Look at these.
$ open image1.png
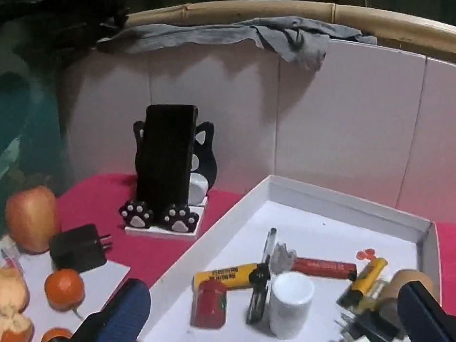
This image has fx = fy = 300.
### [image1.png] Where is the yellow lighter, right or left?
right

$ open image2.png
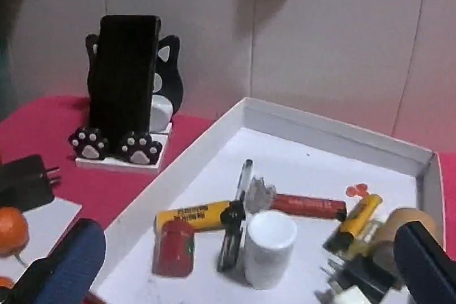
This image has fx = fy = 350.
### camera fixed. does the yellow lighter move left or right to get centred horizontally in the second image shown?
left

